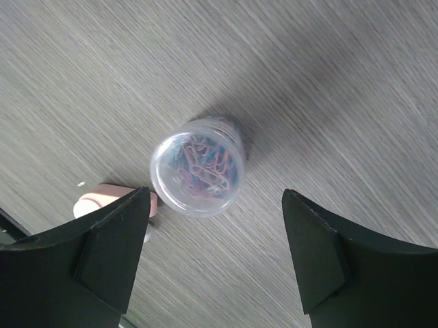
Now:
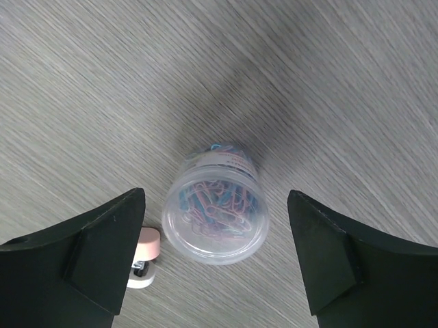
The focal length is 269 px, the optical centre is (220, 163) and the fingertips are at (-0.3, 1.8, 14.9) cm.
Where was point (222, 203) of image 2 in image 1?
[206, 164]
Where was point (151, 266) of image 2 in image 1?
[149, 229]
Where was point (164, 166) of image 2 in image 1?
[166, 134]
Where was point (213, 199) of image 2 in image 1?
[199, 160]
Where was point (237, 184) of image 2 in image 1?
[220, 146]
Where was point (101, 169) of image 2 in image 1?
[112, 134]
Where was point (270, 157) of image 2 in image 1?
[259, 132]
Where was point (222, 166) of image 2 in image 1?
[208, 127]
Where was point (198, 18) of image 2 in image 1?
[199, 2]
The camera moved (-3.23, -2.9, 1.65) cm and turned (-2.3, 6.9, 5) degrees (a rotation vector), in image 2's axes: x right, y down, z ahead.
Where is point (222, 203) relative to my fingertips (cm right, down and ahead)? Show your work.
In image 1: (206, 164)
Lens distortion: small
Corrected for the turn = (206, 164) rotated by (2.3, -6.9, -5) degrees = (173, 156)
Parallax in x = 173 - 222 = -49 px
Pixels from centre = 173 - 220 = -47 px
Depth = (focal length * move right - pixels from centre * move ahead) / parallax = (269 * (-3.23) - (-47) * 1.65) / (-49) = (-868.87 - (-77.55)) / (-49) = -791.32 / (-49) = 16.1 cm
Right of the camera = (x - centre x) * depth / focal length = (222 - 220) * 16.1 / 269 = 0.1 cm
Down from the camera = (y - centre y) * depth / focal length = (203 - 163) * 16.1 / 269 = 2.4 cm
Offset = (right, down, depth) - fingertips = (0.1, 2.4, 16.1) - (-0.3, 1.8, 14.9) = (0.4, 0.6, 1.2) cm
Would closing now pinch that exact spot? maybe
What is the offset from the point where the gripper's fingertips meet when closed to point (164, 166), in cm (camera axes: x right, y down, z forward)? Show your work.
In image 1: (166, 134)
Lens distortion: small
Corrected for the turn = (166, 134) rotated by (2.3, -6.9, -5) degrees = (128, 128)
Parallax in y = 128 - 166 = -38 px
Pixels from centre = 128 - 163 = -35 px
Depth = (focal length * move down - pixels from centre * move ahead) / parallax = (269 * (-2.9) - (-35) * 1.65) / (-38) = (-780.1 - (-57.75)) / (-38) = -722.35 / (-38) = 19.0 cm
Right of the camera = (x - centre x) * depth / focal length = (164 - 220) * 19.0 / 269 = -4.0 cm
Down from the camera = (y - centre y) * depth / focal length = (166 - 163) * 19.0 / 269 = 0.2 cm
Offset = (right, down, depth) - fingertips = (-4.0, 0.2, 19.0) - (-0.3, 1.8, 14.9) = (-3.7, -1.6, 4.1) cm
Would closing now pinch that exact spot? no
